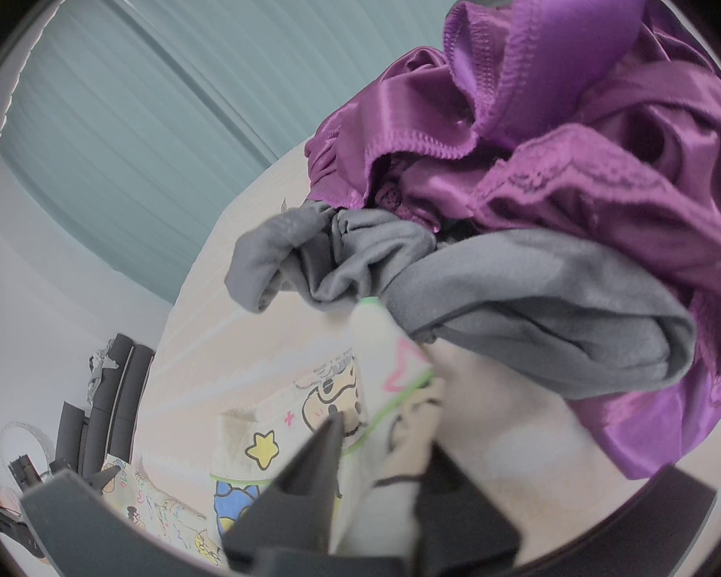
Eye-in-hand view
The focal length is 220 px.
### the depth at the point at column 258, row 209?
approx. 42.6cm

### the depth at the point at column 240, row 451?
approx. 9.3cm

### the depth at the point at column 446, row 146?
approx. 6.5cm

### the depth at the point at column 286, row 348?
approx. 13.9cm

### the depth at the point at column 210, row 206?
approx. 119.1cm

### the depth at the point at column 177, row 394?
approx. 20.4cm

